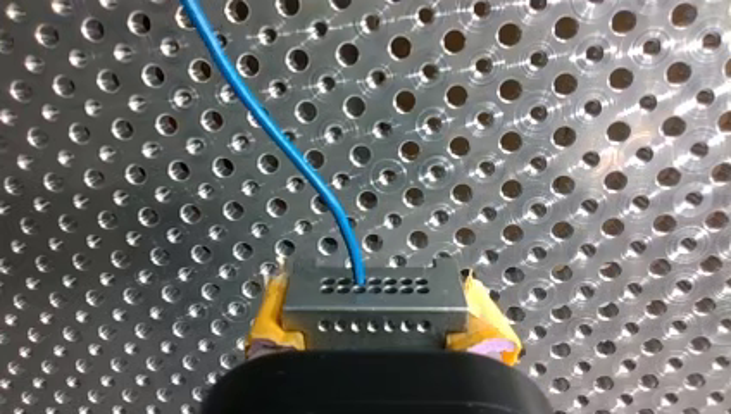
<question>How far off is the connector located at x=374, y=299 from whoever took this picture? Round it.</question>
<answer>0.13 m</answer>
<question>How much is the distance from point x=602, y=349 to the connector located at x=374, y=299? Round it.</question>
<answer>0.16 m</answer>
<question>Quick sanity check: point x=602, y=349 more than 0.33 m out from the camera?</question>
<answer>nope</answer>
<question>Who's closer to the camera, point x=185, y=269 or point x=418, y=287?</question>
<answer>point x=418, y=287</answer>
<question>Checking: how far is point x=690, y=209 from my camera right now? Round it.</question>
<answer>0.21 m</answer>
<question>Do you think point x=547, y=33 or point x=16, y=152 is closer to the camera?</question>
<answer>point x=547, y=33</answer>
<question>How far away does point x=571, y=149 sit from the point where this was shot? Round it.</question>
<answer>0.21 m</answer>
